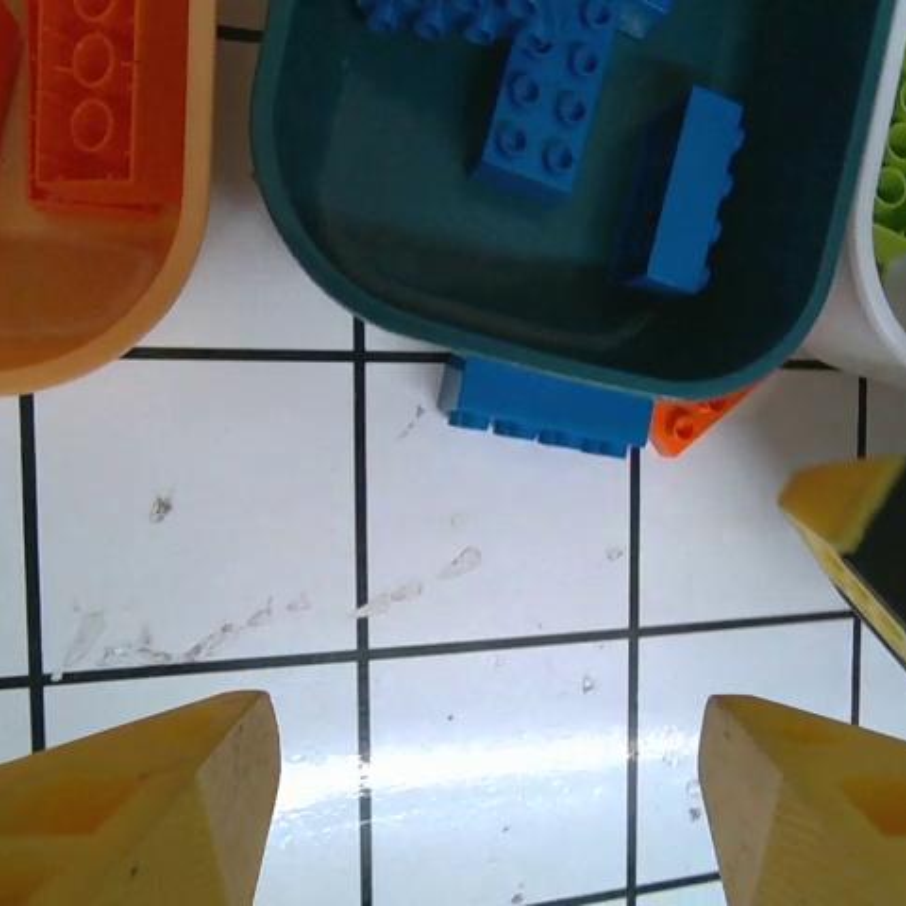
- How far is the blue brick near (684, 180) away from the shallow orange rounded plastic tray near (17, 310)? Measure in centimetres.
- Somewhere around 20.6 cm.
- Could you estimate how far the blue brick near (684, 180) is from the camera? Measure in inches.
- 9.3 in from the camera.
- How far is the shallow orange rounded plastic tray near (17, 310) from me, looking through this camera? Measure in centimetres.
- 21.7 cm, roughly.
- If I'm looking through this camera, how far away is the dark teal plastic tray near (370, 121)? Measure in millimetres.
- About 240 mm from the camera.
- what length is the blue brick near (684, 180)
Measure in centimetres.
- It comes to about 6.6 cm.
